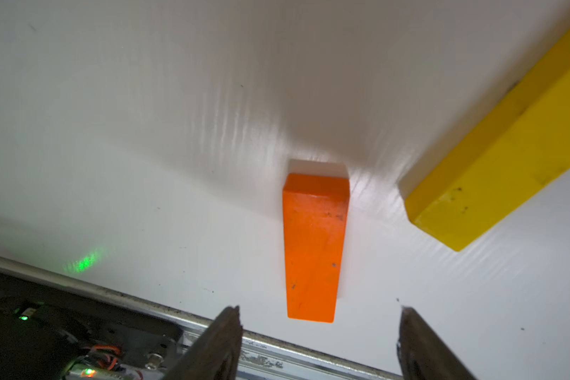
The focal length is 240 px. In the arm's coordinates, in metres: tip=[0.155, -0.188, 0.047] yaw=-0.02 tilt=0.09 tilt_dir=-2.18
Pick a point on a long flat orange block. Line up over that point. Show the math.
Long flat orange block: at (313, 245)
Going straight down, the gripper lands at: (322, 265)
Error right in the image ~ -0.004 m
Error up in the image ~ 0.013 m
Image right, in the arm's axes = (cos(yaw), sin(yaw)) = (cos(-0.02), sin(-0.02)) = (1.000, -0.020)
Image up, in the arm's axes = (-sin(yaw), cos(yaw)) = (0.020, 1.000)
Move = error right * image right + error up * image up = -0.004 * (1.000, -0.020) + 0.013 * (0.020, 1.000) = (-0.004, 0.013) m
New position = tip + move = (0.155, -0.188) + (-0.004, 0.013) = (0.151, -0.175) m
Distance to move = sqrt((-0.004)**2 + 0.013**2) = 0.014 m
Lined up to begin with (within 0.02 m)? 0.014 < 0.02, so yes
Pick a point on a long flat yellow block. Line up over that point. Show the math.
Long flat yellow block: at (531, 121)
Going straight down, the gripper lands at: (322, 265)
Error right in the image ~ 0.067 m
Error up in the image ~ 0.070 m
Image right, in the arm's axes = (cos(yaw), sin(yaw)) = (cos(-0.02), sin(-0.02)) = (1.000, -0.020)
Image up, in the arm's axes = (-sin(yaw), cos(yaw)) = (0.020, 1.000)
Move = error right * image right + error up * image up = 0.067 * (1.000, -0.020) + 0.070 * (0.020, 1.000) = (0.068, 0.069) m
New position = tip + move = (0.155, -0.188) + (0.068, 0.069) = (0.223, -0.119) m
Distance to move = sqrt(0.068**2 + 0.069**2) = 0.097 m
Lined up to begin with (within 0.02 m)? 0.097 >= 0.02, so no
